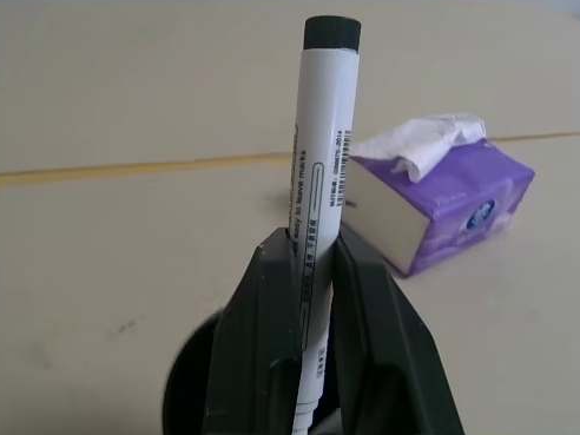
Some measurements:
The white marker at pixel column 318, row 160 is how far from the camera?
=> ~115 mm.
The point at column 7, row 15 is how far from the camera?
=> ~695 mm.
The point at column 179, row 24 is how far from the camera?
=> ~723 mm.
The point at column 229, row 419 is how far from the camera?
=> ~70 mm.
